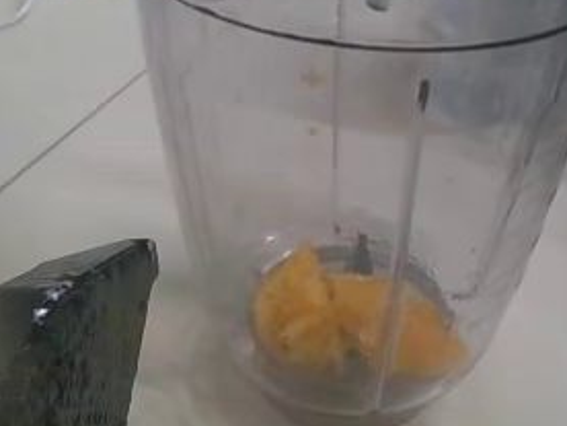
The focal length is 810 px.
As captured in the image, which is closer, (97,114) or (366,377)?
(366,377)

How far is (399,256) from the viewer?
200 mm

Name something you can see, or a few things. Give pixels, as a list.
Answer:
- blender jar (381,97)

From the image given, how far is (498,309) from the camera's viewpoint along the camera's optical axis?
0.808ft

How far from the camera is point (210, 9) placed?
159mm

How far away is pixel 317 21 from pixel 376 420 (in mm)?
148

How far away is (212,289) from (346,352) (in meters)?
0.043

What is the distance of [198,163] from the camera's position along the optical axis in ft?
0.652

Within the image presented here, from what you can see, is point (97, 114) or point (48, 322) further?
point (97, 114)

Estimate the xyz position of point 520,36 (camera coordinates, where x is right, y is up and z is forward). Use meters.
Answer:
(0.047, 0.035, 0.158)

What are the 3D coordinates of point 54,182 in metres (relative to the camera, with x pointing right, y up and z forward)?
(-0.102, 0.014, 0.371)

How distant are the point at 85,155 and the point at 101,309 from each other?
0.319m

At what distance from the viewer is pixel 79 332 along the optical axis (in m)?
0.075

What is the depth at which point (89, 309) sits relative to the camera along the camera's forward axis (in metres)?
0.078

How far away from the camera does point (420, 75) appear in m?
0.160

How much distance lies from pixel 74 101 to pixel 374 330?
10.12 inches

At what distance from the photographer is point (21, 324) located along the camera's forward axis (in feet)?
0.228
